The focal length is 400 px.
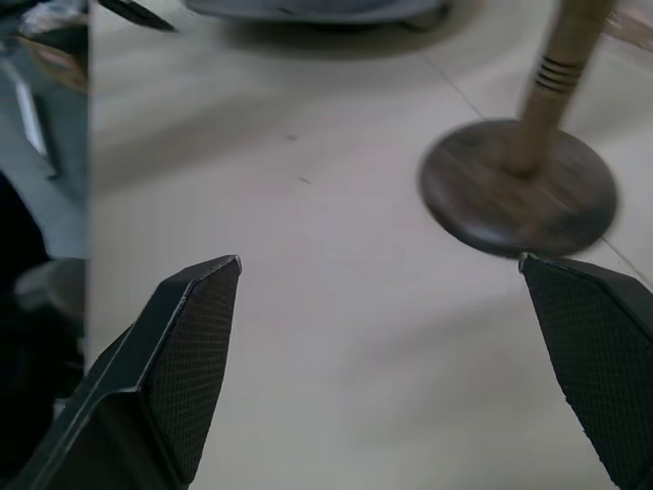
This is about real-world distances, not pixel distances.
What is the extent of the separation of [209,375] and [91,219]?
267 mm

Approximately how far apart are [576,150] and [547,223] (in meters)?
0.070

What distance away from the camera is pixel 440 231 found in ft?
0.837

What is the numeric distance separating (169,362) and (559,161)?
0.920 feet

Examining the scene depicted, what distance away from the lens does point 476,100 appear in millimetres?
324

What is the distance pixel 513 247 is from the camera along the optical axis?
0.766 ft

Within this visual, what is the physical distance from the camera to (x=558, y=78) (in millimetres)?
195

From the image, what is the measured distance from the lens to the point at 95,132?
0.355m

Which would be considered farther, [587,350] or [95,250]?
[95,250]

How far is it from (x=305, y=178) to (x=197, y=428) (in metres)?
0.233

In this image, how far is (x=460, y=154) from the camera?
279 millimetres

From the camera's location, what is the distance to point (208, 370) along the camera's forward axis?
0.078 meters

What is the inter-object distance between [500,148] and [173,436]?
0.904ft

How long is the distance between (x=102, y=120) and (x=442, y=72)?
308 mm

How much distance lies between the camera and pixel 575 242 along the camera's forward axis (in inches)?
9.17

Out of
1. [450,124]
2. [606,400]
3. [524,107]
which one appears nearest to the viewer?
[606,400]

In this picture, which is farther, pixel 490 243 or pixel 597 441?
pixel 490 243

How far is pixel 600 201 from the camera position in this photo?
0.812ft

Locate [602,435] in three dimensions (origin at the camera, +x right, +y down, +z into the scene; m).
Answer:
(0.051, 0.034, 0.072)

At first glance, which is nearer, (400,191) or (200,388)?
(200,388)

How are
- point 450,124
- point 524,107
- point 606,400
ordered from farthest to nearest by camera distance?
point 450,124
point 524,107
point 606,400

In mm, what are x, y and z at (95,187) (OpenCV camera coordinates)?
(-179, -45, 316)

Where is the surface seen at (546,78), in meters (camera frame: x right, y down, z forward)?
(0.113, -0.084, 0.200)
